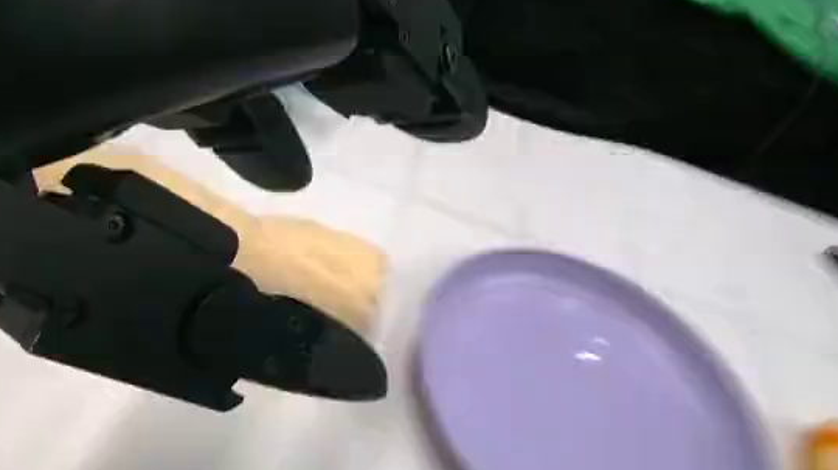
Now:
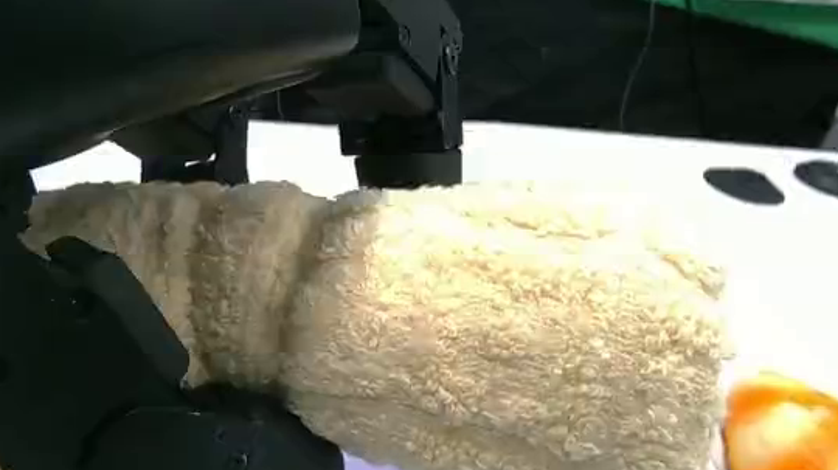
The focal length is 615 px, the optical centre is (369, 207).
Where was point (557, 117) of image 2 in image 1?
[690, 148]
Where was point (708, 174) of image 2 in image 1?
[826, 254]
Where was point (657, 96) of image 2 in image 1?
[787, 157]
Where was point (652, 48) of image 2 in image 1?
[801, 114]
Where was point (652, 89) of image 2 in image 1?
[786, 149]
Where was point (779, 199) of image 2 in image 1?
out of view
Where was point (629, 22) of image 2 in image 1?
[789, 84]
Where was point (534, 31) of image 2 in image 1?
[698, 68]
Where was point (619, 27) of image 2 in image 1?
[778, 86]
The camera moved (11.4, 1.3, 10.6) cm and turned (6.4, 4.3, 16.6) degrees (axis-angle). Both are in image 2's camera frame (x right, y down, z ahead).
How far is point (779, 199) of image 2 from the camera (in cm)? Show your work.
Match in image 1: out of view, so can't triangulate
Depth ≈ 45.1 cm
